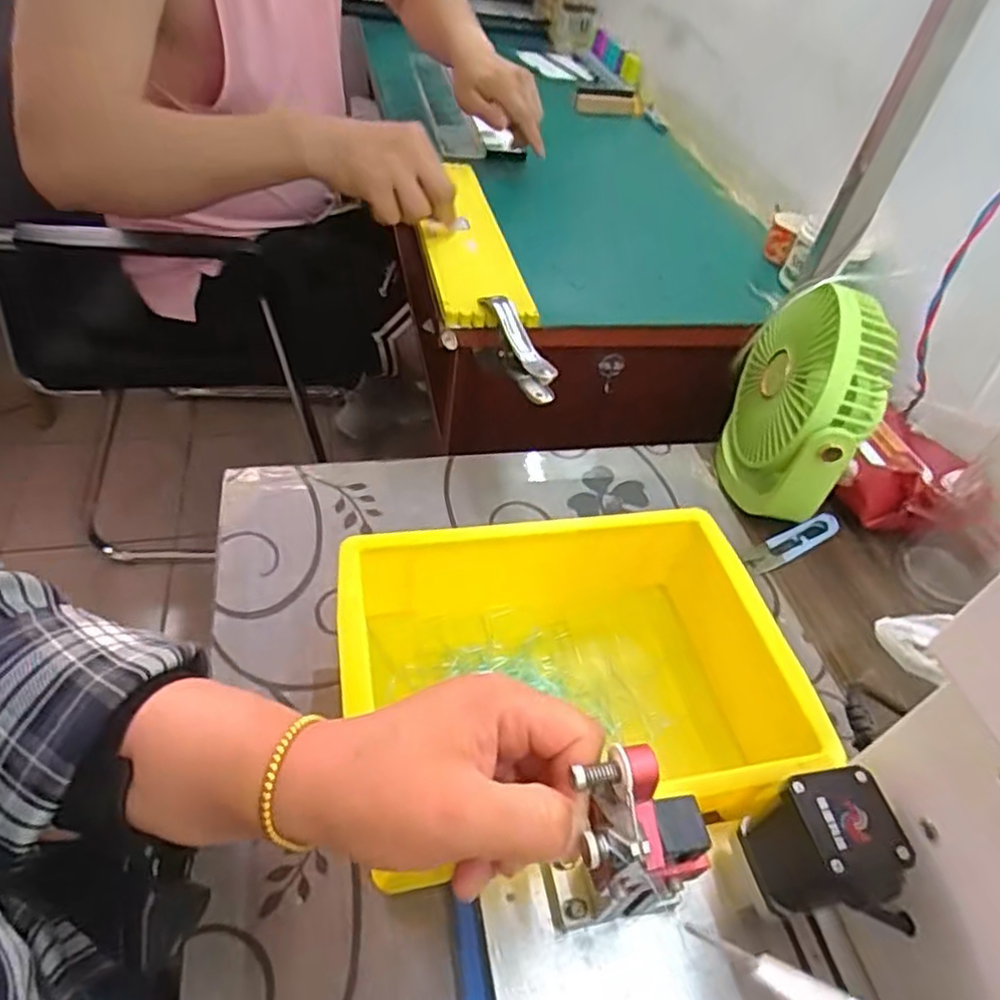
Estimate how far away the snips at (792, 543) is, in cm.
54.6
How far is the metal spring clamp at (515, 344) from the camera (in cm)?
55.6
